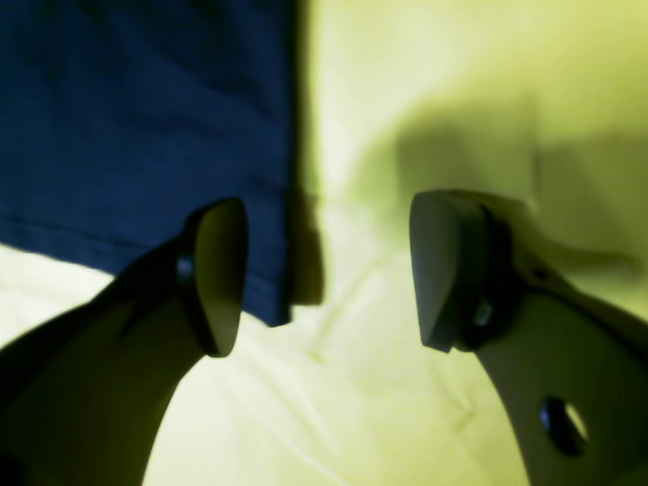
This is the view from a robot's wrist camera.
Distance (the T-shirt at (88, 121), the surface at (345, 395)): 0.193 meters.
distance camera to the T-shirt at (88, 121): 0.199 meters.
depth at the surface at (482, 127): 0.117 meters.
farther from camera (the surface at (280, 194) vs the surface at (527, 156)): The surface at (280, 194).
